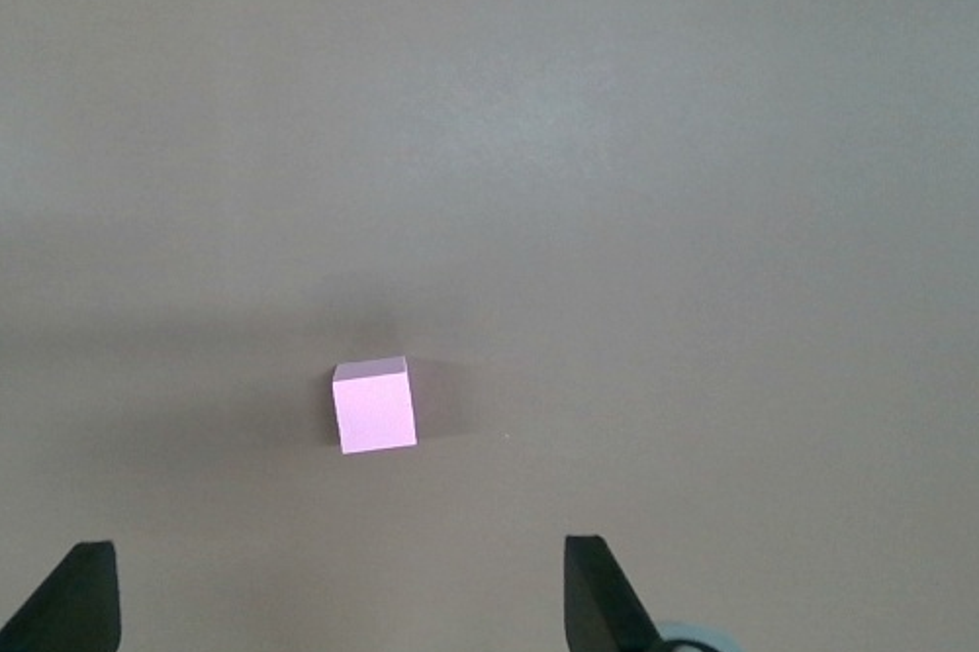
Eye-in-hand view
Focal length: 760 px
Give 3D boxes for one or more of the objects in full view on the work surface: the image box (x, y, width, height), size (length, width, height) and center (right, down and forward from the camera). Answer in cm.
1. pink cube: [333, 356, 84, 98]; [6.5, 6.0, 5.6]; [-9.4, 6.2, 63.2] cm

